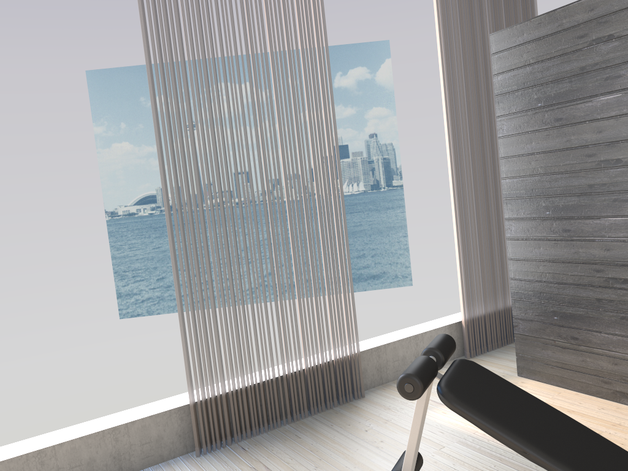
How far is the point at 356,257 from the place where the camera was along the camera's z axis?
108 ft

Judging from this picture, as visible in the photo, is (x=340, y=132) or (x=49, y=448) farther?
(x=340, y=132)

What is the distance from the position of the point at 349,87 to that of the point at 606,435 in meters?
31.1

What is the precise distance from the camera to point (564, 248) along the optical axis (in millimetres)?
3079

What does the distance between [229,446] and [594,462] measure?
6.34 feet

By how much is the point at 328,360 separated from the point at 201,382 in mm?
855

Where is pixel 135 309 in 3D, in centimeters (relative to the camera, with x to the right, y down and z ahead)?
(-1071, 443, 3259)

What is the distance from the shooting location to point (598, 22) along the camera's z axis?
9.02 ft

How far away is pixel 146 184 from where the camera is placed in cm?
3208

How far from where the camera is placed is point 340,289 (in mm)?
3298

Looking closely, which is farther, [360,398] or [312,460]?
[360,398]

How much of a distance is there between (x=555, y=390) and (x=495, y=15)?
2668mm

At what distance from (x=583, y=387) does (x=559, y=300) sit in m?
0.50

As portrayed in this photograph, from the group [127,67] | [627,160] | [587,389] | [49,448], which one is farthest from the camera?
[127,67]

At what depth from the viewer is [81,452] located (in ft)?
8.56

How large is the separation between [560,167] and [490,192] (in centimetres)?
98

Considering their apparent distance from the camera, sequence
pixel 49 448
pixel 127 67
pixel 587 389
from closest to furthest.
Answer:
pixel 49 448, pixel 587 389, pixel 127 67

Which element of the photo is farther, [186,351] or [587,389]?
[587,389]

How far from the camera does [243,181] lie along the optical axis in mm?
2954

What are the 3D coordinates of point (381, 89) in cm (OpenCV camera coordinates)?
(401, -862, 3219)

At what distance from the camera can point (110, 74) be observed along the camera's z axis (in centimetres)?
3156

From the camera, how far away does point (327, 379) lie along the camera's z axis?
3350 mm

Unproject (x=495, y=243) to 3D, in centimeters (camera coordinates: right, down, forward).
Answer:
(136, 6, 406)
